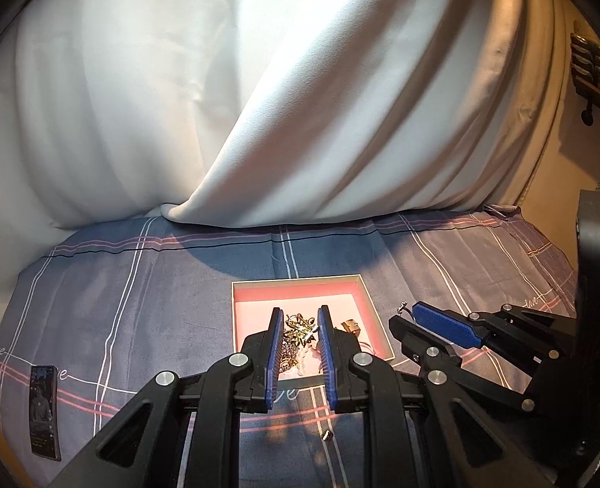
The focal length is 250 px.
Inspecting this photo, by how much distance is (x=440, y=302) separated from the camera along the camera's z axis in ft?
1.31

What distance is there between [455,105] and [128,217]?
2.382ft

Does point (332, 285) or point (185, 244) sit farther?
point (185, 244)

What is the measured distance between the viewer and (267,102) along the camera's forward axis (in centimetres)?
20.0

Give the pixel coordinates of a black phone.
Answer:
(44, 410)

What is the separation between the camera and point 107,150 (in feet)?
0.96

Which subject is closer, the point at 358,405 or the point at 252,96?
the point at 358,405

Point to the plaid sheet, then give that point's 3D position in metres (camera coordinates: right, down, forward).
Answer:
(142,301), at (-0.269, 0.096, 0.346)

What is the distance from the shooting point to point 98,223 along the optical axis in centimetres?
46.8

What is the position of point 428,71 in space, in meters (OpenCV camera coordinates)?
(0.209, -0.283, 0.283)

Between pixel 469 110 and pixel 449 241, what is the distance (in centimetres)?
33.7

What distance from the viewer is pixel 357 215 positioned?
1.578ft

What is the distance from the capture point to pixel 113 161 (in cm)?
31.7

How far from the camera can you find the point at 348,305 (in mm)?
394

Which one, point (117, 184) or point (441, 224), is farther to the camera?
point (441, 224)

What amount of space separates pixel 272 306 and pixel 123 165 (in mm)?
364

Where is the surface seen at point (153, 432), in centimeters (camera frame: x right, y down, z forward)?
(-4.0, 5.0, 4.2)

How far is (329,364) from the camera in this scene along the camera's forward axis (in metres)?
0.08

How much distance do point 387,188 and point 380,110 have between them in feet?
0.56
